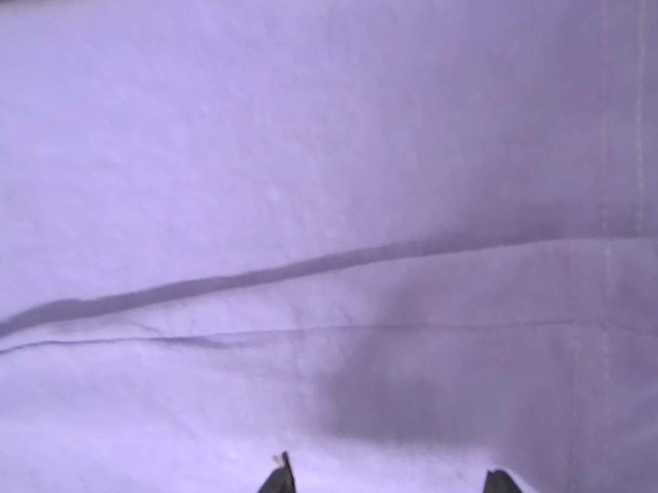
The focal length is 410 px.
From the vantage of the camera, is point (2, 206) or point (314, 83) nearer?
point (314, 83)

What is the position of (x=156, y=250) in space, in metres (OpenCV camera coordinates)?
(-0.046, 0.001, 0.121)

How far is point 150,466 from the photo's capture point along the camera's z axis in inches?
5.08

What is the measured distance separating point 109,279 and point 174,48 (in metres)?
0.06

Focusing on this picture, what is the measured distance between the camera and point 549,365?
0.310 feet

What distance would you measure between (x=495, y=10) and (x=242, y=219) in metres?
0.08

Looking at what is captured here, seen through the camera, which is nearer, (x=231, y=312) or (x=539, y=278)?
(x=539, y=278)

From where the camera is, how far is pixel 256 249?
113mm

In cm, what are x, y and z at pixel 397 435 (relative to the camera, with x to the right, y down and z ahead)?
(1.9, 4.7, 10.7)

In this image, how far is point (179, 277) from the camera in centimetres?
12.0

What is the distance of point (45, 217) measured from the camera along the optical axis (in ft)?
0.42

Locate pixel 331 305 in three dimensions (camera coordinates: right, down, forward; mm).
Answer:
(1, 15, 109)

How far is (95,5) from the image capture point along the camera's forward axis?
0.12 metres

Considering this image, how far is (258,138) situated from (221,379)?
0.206 ft

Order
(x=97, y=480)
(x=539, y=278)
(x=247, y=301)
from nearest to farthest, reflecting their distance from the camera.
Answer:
1. (x=539, y=278)
2. (x=247, y=301)
3. (x=97, y=480)

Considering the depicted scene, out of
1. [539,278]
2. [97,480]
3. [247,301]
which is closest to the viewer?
[539,278]

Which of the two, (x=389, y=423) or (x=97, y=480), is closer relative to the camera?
(x=389, y=423)

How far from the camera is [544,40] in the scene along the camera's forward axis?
0.276ft

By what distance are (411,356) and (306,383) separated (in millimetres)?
30

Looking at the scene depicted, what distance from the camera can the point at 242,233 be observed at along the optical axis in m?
0.11

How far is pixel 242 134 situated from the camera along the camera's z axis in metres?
0.11

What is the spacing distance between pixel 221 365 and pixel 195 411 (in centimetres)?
1.5
